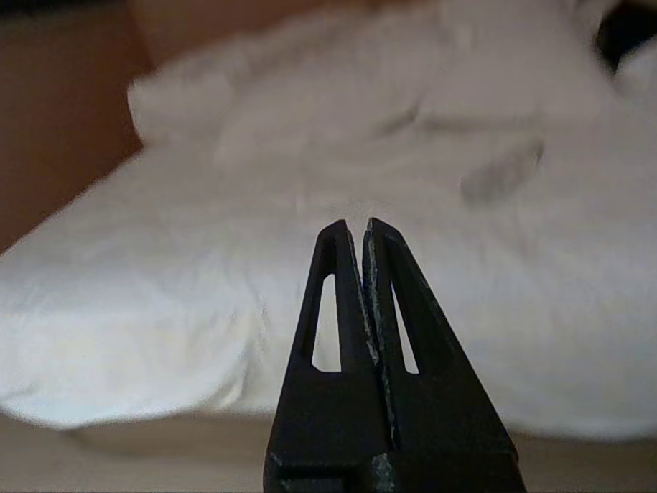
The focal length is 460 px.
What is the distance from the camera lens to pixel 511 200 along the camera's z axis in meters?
0.76

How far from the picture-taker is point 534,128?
0.99 m

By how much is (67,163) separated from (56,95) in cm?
32.5

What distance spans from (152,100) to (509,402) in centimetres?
146.4

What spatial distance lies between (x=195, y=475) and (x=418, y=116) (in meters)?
1.04

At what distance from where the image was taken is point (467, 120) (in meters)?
1.07

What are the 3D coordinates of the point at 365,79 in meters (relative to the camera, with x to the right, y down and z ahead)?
(0.097, -0.440, 1.231)

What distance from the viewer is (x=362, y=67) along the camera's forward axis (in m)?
1.25

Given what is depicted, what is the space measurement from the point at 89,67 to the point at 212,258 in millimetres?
2138

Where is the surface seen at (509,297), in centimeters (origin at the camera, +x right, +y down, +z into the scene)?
(24.1, 6.9, 61.8)

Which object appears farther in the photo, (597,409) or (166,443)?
(166,443)

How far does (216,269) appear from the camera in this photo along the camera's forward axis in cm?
81.0

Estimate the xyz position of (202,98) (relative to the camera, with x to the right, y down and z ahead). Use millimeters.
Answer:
(-423, -493, 1557)

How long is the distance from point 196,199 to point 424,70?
0.66m

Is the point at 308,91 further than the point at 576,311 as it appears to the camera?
Yes

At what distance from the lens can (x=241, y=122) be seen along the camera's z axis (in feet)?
4.36

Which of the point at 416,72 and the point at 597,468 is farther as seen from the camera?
the point at 416,72

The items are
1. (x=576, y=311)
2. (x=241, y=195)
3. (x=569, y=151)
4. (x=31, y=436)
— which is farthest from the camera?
(x=31, y=436)

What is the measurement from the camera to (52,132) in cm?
219.7

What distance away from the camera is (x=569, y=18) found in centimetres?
112.4

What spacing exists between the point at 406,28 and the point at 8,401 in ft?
4.48

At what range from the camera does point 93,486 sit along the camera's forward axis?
119.9cm

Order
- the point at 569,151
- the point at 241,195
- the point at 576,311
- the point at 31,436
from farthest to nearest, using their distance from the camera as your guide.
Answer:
1. the point at 31,436
2. the point at 241,195
3. the point at 569,151
4. the point at 576,311
